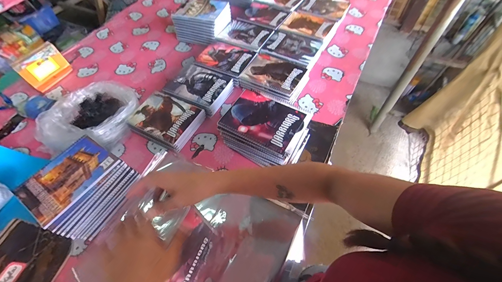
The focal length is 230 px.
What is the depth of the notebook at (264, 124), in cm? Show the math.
Edge pixels: (231, 106), (297, 142)
Real size ≈ 21.1 cm
Apparent size = sqrt((297 - 231)^2 + (142 - 106)^2) = 75 px
Distance = focal length * real size / apparent size = 230 * 21.1 / 75 = 64.7 cm
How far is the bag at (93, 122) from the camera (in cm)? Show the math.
Edge pixels: (35, 120), (134, 111)
Real size ≈ 33.2 cm
Apparent size = sqrt((134 - 35)^2 + (120 - 111)^2) = 99 px
Distance = focal length * real size / apparent size = 230 * 33.2 / 99 = 77.1 cm
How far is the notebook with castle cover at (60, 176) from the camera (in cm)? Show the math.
Edge pixels: (29, 210), (104, 148)
Real size ≈ 23.6 cm
Apparent size = sqrt((104 - 29)^2 + (210 - 148)^2) = 97 px
Distance = focal length * real size / apparent size = 230 * 23.6 / 97 = 56.0 cm
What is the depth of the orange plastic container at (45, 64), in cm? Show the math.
Edge pixels: (24, 80), (60, 52)
Real size ≈ 17.8 cm
Apparent size = sqrt((60 - 24)^2 + (80 - 52)^2) = 46 px
Distance = focal length * real size / apparent size = 230 * 17.8 / 46 = 89.0 cm
